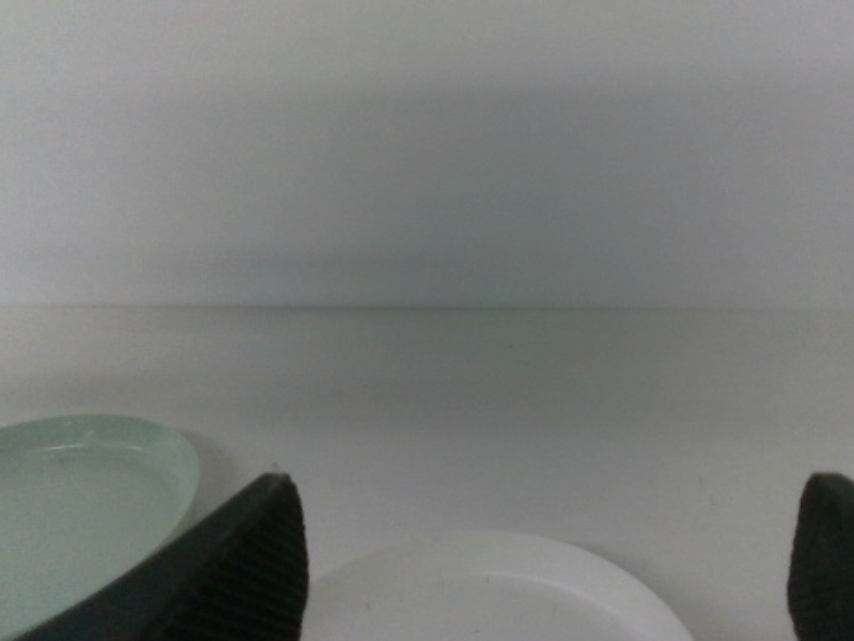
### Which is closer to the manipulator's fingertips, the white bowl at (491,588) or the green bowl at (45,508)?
white bowl

